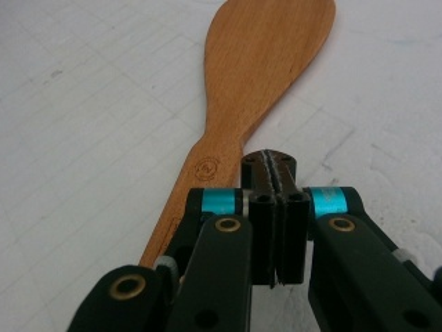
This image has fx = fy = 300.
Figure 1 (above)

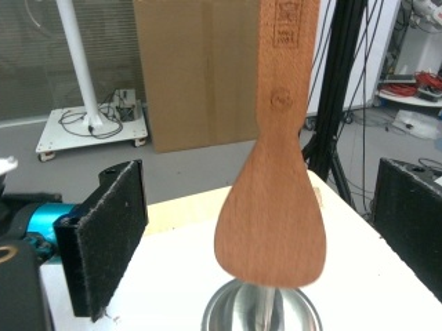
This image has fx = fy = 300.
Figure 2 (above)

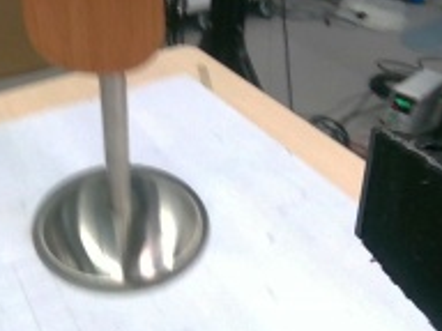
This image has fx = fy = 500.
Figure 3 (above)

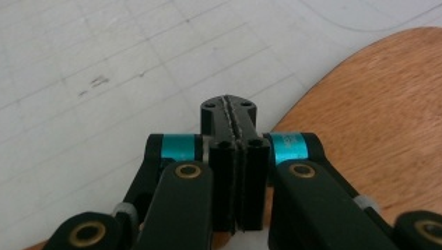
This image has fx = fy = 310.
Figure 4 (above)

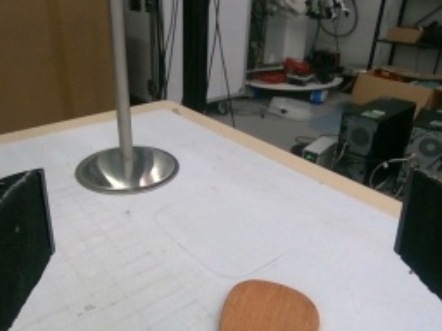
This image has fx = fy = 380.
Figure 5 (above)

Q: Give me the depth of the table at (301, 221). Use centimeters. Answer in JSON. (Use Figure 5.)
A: {"estimate_cm": 44}
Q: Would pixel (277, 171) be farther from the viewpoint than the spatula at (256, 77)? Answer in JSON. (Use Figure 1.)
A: {"estimate": false}
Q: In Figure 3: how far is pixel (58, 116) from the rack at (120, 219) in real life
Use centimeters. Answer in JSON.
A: {"estimate_cm": 19}
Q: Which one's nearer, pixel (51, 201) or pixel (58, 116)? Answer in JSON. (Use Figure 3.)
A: {"estimate": "pixel (51, 201)"}
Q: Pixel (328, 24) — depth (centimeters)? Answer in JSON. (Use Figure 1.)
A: {"estimate_cm": 17}
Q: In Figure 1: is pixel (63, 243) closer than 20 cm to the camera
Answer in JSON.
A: {"estimate": true}
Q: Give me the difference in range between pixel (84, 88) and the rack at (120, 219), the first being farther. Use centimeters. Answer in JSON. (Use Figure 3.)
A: {"estimate_cm": 20}
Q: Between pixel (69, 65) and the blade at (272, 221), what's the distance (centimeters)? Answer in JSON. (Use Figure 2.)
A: {"estimate_cm": 245}
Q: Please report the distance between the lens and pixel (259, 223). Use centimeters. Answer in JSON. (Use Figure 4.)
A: {"estimate_cm": 8}
